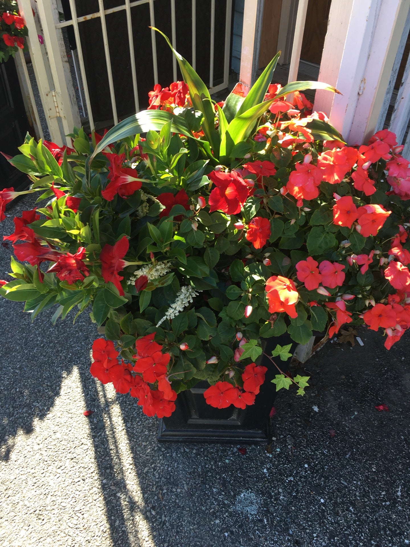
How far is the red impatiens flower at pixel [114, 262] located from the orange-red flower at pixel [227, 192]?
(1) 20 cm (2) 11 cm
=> 1
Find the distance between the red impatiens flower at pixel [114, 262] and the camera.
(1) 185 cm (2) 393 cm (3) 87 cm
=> 3
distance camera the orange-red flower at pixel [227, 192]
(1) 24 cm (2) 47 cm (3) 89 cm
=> 3
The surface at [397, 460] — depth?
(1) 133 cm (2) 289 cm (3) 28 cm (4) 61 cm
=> 1
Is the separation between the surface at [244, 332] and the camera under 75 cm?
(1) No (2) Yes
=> 1
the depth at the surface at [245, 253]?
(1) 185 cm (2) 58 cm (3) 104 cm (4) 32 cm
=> 3
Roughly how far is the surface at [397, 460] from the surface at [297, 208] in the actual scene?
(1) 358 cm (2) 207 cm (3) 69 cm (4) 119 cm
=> 3
